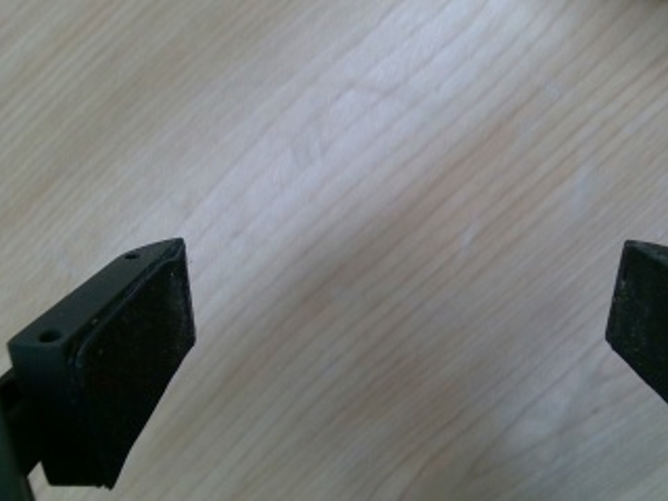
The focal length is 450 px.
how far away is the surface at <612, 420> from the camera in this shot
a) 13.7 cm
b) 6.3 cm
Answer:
a)
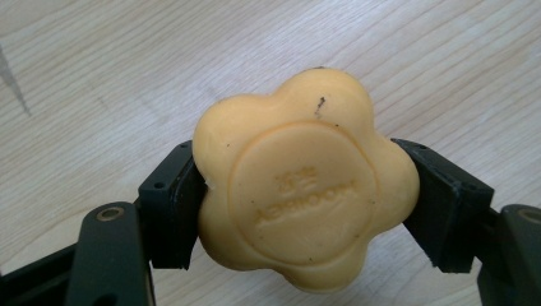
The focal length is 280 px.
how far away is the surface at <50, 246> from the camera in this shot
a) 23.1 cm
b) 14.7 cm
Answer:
b)
